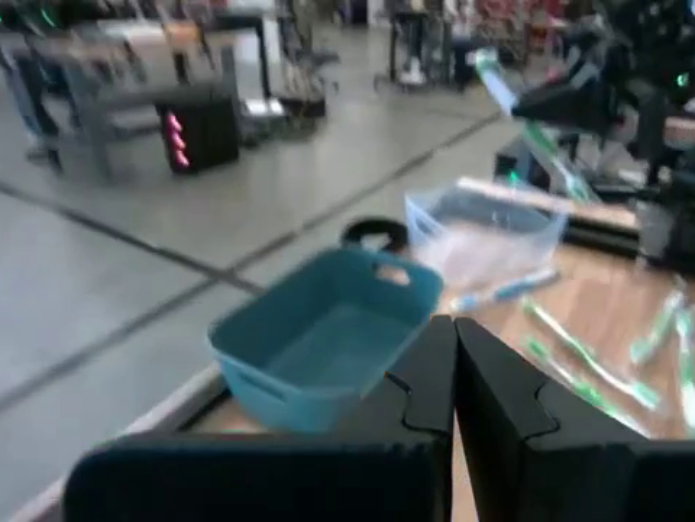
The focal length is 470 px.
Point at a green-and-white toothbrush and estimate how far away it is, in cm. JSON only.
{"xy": [633, 389], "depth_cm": 44.6}
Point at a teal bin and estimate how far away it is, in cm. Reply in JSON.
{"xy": [309, 342], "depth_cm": 49.3}
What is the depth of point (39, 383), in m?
1.57
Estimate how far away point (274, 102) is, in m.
4.56
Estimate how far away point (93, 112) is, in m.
2.92
